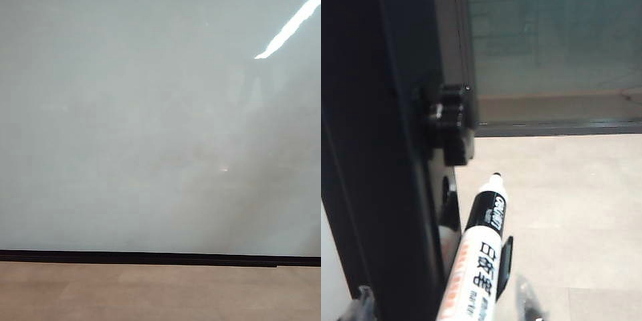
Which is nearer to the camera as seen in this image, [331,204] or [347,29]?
[347,29]

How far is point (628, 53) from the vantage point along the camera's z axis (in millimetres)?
2029

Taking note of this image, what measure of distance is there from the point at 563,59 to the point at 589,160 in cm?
59.2

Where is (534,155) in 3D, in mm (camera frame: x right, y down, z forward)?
(294, -29, 2039)

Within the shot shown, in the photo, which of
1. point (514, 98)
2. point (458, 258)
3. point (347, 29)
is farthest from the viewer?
point (514, 98)

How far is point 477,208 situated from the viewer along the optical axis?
13.9 cm

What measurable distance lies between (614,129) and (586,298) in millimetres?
1308

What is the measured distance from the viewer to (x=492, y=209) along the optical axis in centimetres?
13.8

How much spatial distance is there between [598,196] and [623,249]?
35.5 centimetres

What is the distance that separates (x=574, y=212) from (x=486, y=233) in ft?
4.919

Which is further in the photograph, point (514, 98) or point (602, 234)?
point (514, 98)

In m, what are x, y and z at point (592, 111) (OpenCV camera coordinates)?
(0.668, -0.297, 2.200)

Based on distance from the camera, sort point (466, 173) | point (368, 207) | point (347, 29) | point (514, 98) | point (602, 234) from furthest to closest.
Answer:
point (514, 98) → point (466, 173) → point (602, 234) → point (368, 207) → point (347, 29)

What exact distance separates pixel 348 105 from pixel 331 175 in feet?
0.076

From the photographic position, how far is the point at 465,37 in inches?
80.28

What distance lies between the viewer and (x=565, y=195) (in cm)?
167.3

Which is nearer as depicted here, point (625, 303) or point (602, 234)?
point (625, 303)

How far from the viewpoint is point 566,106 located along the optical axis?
220.1 cm

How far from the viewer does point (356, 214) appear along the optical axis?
0.093m

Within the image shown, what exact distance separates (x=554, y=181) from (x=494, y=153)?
0.439m

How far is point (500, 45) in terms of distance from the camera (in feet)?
6.800

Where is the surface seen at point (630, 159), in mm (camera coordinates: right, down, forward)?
(788, -7, 1944)

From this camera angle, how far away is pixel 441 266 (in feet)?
0.342
